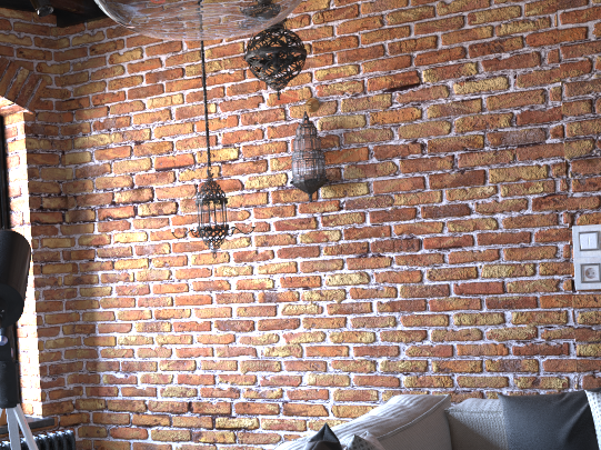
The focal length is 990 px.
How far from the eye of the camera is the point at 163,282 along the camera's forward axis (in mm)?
4939

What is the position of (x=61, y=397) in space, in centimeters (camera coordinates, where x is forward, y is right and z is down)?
(509, -126, 91)

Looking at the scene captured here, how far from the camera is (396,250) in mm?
4397

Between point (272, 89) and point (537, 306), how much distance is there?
5.15 feet

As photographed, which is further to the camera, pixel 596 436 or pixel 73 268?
pixel 73 268

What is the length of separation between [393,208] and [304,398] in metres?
0.98

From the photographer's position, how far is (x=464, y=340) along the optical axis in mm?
4258

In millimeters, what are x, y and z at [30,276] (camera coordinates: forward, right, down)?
(5051, -1408, 265)

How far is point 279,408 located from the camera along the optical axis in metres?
4.65

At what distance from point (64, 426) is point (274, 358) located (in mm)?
1277

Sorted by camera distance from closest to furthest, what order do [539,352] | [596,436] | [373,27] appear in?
1. [596,436]
2. [539,352]
3. [373,27]

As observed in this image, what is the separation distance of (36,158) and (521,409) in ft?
9.18

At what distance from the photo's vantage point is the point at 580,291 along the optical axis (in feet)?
13.3

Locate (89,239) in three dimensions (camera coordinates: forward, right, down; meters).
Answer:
(5.14, -1.11, 0.08)

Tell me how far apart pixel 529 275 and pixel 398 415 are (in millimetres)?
867

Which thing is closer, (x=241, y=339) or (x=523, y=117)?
(x=523, y=117)

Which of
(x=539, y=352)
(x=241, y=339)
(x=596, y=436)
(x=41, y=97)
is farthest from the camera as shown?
(x=41, y=97)

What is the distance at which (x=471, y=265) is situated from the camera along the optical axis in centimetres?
425

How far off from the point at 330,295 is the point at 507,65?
4.13 feet

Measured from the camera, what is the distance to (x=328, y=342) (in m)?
4.54

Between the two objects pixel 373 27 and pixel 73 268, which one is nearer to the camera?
pixel 373 27

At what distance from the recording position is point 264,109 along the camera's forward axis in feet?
15.4

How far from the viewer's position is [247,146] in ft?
15.5
